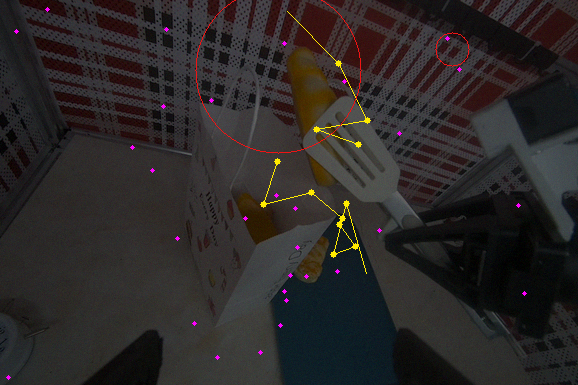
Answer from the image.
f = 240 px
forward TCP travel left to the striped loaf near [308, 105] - 0.17 meters
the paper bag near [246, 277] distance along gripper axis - 0.15 meters
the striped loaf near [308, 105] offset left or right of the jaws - right: 0.03 meters
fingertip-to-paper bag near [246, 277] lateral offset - left: 0.03 meters
